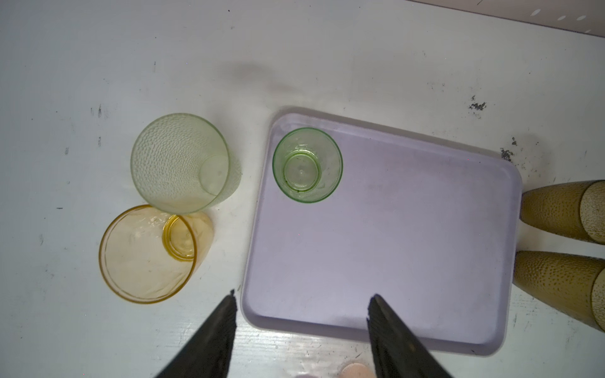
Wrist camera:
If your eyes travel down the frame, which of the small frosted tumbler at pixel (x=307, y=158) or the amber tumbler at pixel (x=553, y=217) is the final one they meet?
The amber tumbler
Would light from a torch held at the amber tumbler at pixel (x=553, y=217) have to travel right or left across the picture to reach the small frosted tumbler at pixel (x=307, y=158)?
Left
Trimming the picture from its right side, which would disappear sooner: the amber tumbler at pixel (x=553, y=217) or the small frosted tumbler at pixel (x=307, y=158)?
The amber tumbler
